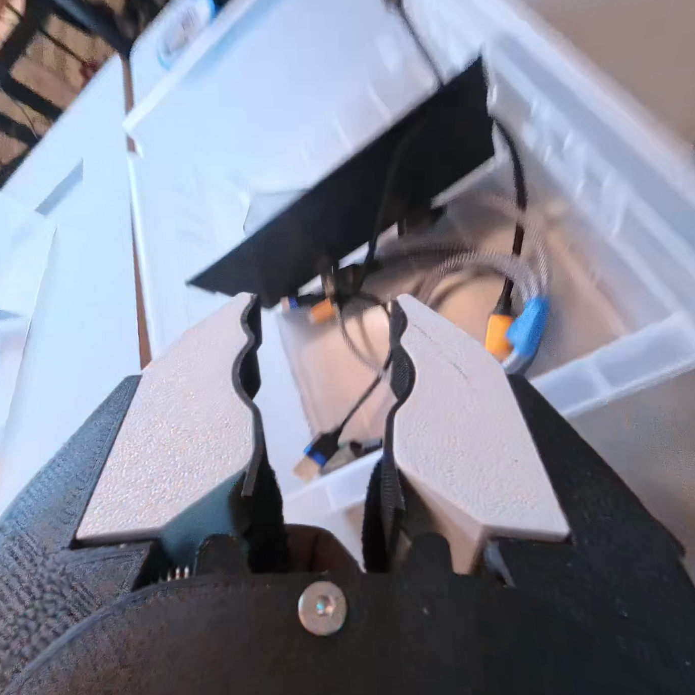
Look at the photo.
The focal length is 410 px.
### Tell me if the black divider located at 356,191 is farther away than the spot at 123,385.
Yep.

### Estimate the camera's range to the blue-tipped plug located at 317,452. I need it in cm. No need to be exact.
23

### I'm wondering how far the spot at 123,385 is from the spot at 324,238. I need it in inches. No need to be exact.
7

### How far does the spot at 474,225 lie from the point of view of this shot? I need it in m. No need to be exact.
0.24

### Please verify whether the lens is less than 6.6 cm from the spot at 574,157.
Nope.

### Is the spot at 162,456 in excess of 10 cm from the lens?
Nope.

